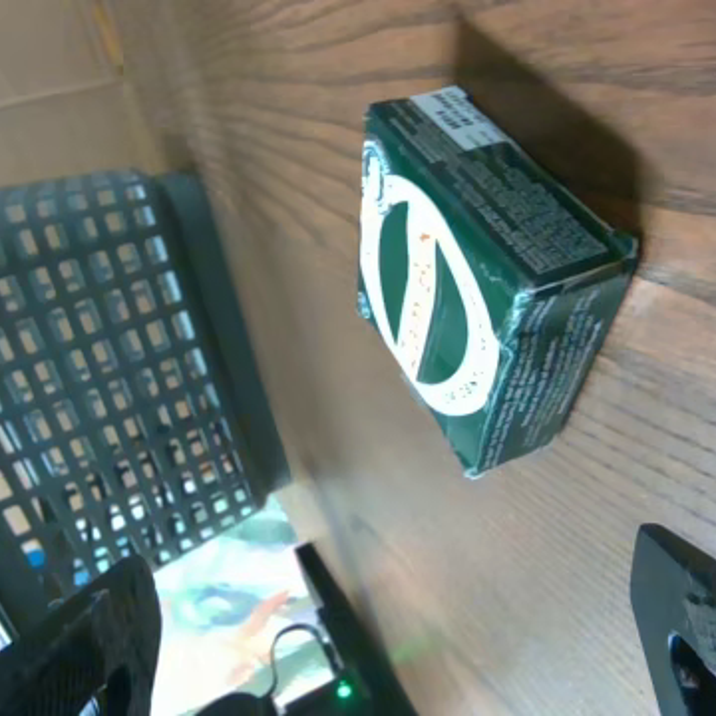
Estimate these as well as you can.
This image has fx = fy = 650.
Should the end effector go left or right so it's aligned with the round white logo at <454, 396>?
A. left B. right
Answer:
B
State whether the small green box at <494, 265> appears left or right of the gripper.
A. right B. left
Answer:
A
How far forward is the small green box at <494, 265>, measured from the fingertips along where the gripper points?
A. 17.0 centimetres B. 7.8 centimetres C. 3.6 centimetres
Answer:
C
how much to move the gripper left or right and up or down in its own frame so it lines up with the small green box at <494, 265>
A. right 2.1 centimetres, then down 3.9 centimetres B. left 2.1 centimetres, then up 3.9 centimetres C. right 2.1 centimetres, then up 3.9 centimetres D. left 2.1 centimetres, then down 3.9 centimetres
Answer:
C
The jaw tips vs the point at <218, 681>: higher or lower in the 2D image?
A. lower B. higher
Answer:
B
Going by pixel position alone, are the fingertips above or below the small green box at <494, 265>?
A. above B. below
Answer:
B
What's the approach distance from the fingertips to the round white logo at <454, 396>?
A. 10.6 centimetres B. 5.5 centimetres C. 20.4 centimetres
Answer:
B
